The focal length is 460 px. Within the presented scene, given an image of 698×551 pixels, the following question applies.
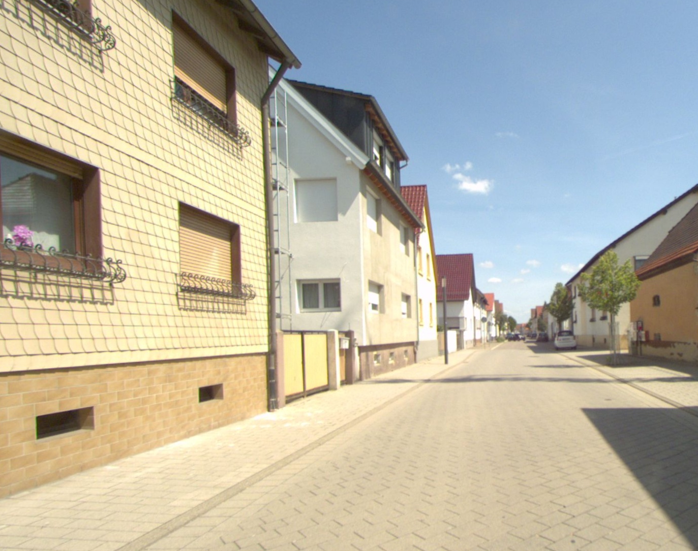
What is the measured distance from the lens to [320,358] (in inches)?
508

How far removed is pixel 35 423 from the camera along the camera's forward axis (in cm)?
562

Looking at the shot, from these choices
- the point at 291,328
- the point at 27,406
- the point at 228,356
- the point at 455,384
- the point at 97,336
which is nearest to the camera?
the point at 27,406

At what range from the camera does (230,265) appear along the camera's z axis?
9.20 metres

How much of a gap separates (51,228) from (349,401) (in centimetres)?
686

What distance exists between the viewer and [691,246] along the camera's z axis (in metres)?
15.6

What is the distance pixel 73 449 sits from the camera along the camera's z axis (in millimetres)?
5977

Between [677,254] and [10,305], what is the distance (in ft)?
65.4

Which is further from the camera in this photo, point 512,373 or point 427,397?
point 512,373

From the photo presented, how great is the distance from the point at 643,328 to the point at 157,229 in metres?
22.4

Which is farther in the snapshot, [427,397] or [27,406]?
[427,397]

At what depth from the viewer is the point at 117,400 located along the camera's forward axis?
21.5 ft

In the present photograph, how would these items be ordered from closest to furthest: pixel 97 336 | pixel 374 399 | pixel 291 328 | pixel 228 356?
pixel 97 336
pixel 228 356
pixel 374 399
pixel 291 328

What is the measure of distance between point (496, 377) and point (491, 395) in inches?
181

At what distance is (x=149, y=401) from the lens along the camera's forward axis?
7029mm

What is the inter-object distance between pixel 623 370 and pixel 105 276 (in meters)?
15.2

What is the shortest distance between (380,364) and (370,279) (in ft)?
11.3

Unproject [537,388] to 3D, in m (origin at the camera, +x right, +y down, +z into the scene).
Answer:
(5.02, 2.98, 11.39)

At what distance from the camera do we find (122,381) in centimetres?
667

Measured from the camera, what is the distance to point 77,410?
6071 millimetres

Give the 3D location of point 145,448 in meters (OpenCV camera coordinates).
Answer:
(-2.59, 2.34, 6.86)

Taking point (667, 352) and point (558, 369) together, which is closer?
point (558, 369)

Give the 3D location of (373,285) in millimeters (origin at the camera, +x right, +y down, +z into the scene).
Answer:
(1031, 362, 16796)
